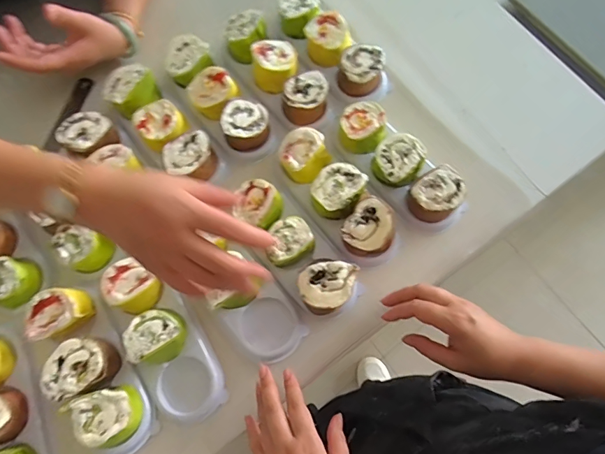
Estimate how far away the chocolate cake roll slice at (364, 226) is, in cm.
50.6
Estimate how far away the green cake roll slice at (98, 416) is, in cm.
45.8
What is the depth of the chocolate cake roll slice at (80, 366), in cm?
47.0
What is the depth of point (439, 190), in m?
0.495
